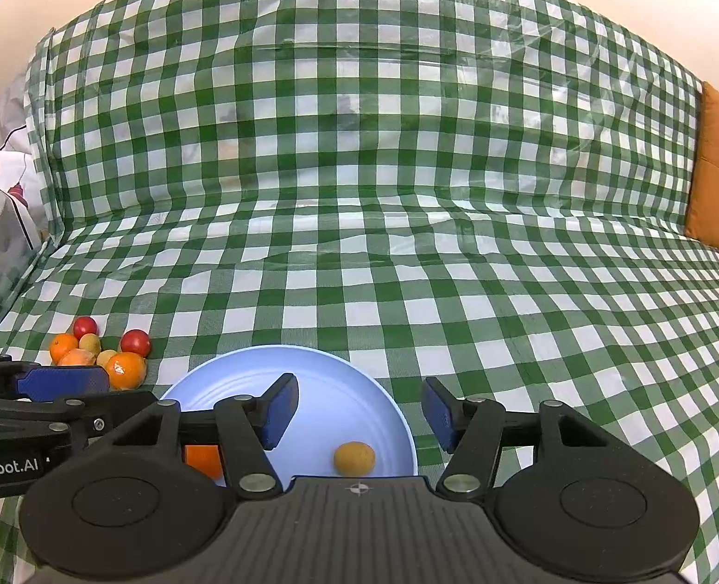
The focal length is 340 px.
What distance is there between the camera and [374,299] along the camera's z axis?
1.186 feet

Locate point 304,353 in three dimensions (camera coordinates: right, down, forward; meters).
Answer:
(-0.045, 0.050, 0.278)

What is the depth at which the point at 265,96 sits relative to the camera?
44.2 cm

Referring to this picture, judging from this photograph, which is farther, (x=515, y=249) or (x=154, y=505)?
(x=515, y=249)

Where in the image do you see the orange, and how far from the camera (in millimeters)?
(204, 460), 179 millimeters

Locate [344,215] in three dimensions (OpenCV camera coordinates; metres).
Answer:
(-0.020, -0.107, 0.476)

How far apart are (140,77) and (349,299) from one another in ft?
1.584

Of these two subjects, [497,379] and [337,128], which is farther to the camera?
[337,128]

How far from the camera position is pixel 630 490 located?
4.2cm

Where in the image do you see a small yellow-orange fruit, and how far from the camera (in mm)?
(354,459), 212 mm

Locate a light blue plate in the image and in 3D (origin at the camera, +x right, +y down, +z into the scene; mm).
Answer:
(326, 375), at (-26, 67, 274)

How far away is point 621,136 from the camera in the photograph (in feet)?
1.615

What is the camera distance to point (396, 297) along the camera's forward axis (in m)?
0.364

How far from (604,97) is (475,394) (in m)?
0.616

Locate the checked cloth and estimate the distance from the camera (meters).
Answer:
(409, 268), 0.401 meters

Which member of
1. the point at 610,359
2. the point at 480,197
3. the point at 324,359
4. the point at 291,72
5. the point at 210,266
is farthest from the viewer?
the point at 480,197

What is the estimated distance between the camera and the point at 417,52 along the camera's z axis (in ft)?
1.418

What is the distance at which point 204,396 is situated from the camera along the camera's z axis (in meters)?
0.253

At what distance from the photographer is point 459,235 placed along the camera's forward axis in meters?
0.451

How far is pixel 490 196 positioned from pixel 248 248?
39.5 centimetres

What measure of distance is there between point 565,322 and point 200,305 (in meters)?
0.402
